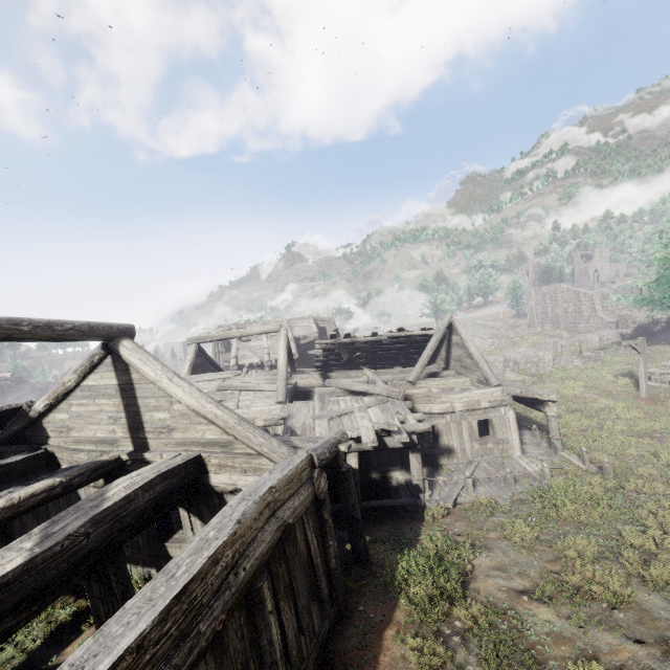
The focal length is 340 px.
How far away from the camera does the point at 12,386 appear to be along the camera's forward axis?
119 ft

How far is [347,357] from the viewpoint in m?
20.2

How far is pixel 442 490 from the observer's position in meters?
12.3

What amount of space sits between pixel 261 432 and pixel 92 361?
448 centimetres

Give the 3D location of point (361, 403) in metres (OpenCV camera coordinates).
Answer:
(1.05, 2.70, 13.20)

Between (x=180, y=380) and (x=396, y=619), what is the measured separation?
21.1 feet

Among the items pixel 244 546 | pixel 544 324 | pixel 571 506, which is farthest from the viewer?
pixel 544 324

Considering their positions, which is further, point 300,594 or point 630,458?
point 630,458

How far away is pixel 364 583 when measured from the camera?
7.88m

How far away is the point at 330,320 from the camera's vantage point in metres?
32.8

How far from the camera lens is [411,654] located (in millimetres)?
5516

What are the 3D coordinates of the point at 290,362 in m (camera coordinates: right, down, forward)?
(-2.77, 1.72, 20.83)

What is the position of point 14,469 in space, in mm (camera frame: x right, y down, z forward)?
(-6948, 2913, 7254)

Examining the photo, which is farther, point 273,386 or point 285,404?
point 273,386

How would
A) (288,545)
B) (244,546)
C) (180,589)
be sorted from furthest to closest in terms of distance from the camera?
1. (288,545)
2. (244,546)
3. (180,589)

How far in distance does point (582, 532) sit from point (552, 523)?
76 centimetres

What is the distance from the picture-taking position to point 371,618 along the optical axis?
6625mm

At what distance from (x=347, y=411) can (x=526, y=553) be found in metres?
6.55

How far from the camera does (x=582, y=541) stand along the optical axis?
8.48 metres

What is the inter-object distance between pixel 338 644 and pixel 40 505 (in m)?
5.87

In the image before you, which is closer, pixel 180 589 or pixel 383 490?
pixel 180 589

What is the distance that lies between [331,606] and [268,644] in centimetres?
260

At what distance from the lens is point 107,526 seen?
482 cm
